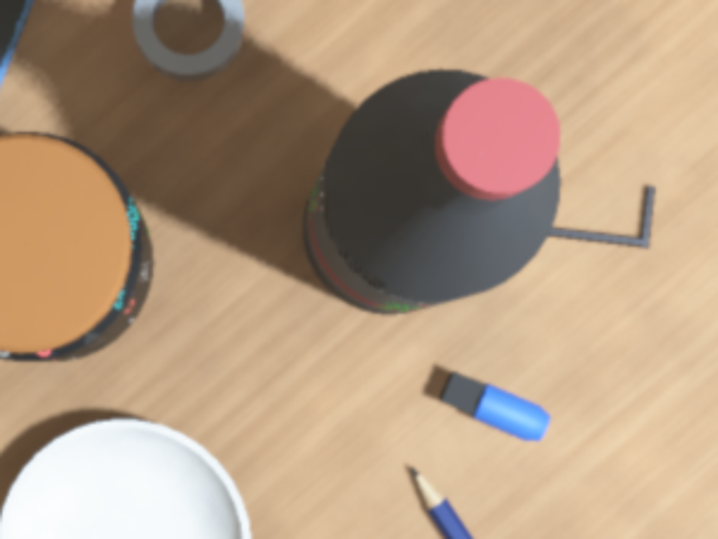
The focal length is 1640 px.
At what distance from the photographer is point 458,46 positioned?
74.0 centimetres

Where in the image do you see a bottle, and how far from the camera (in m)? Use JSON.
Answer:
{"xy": [434, 192], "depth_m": 0.478}

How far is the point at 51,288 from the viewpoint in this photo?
59.5cm

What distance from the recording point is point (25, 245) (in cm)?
59.5

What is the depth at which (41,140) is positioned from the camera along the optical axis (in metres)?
0.598

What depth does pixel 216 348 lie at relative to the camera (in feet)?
2.375
